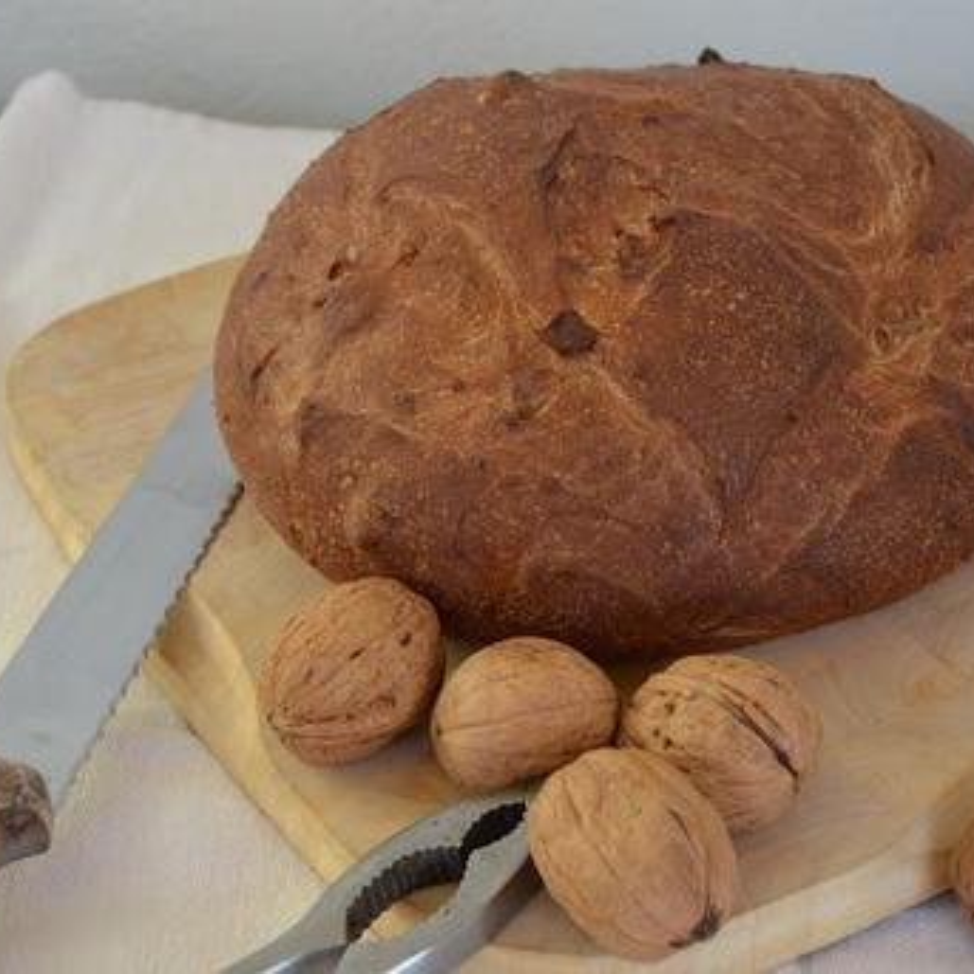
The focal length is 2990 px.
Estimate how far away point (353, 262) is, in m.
0.673
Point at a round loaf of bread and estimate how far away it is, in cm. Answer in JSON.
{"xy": [643, 353], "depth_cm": 64.7}
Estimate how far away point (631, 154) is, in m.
0.675
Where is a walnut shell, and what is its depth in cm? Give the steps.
Location: (634, 853)
Endpoints: (555, 773), (711, 935)
Size in pixels = sqrt((711 - 555)^2 + (935 - 773)^2) = 225 px
Physical size ≈ 4.4 cm
Depth = focal length * physical size / size in pixels = 2990 * 4.4 / 225 = 58.5 cm
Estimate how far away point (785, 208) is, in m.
0.670
